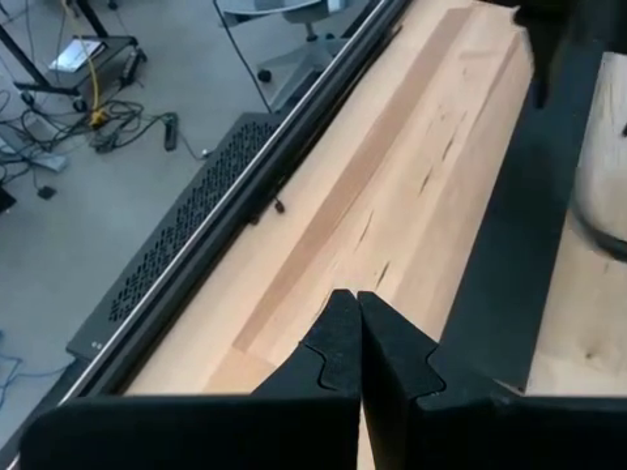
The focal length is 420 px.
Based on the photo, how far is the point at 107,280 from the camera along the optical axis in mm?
1541

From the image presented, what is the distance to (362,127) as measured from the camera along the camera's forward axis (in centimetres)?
40.0

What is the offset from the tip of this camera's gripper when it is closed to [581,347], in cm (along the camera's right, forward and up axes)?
(13.8, 12.2, -4.3)

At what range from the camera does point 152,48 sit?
2.67 metres

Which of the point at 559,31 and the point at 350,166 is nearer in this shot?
the point at 559,31

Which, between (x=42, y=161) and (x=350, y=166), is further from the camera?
(x=42, y=161)

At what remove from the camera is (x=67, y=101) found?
2478 millimetres

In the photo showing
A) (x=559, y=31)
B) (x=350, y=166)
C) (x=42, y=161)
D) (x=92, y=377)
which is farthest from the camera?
(x=42, y=161)

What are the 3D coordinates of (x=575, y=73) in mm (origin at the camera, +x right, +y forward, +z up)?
(232, 367, 143)

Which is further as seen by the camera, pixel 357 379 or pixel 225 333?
pixel 225 333

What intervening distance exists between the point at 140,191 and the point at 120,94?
3.020 feet

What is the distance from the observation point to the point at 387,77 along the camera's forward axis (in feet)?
1.45

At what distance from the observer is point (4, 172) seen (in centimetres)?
217.0

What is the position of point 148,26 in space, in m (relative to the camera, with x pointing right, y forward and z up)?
(-1.127, 2.918, 1.424)

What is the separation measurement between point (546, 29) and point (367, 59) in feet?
0.77

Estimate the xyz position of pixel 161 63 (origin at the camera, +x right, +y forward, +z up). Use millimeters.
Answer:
(-894, 2515, 1011)

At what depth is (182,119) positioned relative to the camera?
2.08m

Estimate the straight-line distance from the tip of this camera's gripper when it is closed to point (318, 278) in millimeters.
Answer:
197

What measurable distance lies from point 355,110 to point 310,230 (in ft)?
0.50

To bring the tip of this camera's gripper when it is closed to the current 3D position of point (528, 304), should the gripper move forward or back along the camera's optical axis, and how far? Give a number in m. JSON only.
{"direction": "forward", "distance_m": 0.142}

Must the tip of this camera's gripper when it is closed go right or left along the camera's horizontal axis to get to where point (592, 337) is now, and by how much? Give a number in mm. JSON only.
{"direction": "right", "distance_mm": 145}

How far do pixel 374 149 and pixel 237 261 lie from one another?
0.15 m

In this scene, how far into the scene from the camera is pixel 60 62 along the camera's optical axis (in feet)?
8.15

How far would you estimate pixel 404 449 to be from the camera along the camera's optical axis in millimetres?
68

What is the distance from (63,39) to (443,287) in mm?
3303

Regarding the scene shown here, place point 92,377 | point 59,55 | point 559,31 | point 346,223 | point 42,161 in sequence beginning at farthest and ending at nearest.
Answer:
point 59,55
point 42,161
point 346,223
point 92,377
point 559,31

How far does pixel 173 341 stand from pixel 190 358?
0.02 meters
